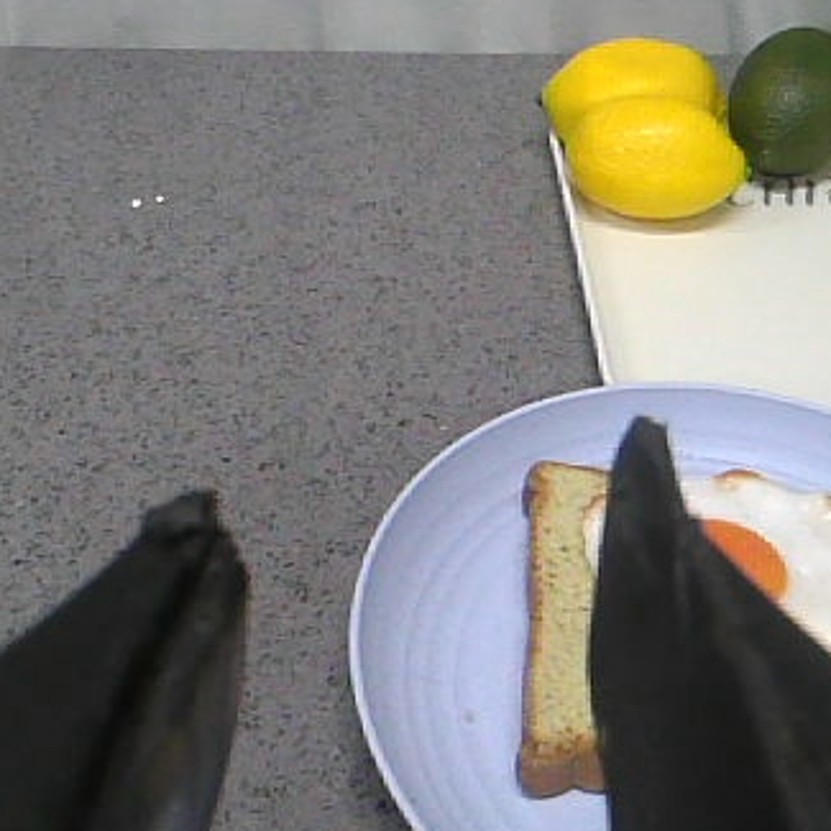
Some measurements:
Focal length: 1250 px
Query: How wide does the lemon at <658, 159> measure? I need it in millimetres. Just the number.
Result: 56
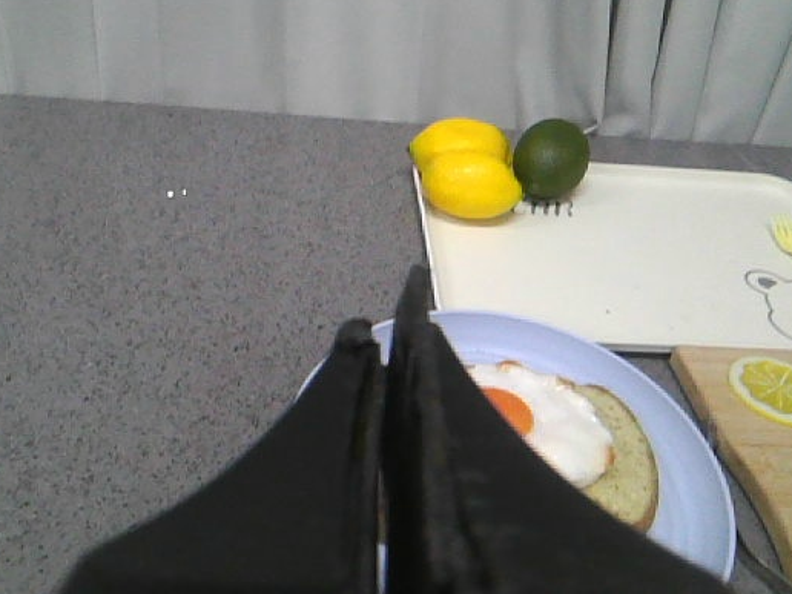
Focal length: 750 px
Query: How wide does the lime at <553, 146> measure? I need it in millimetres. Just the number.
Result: 65
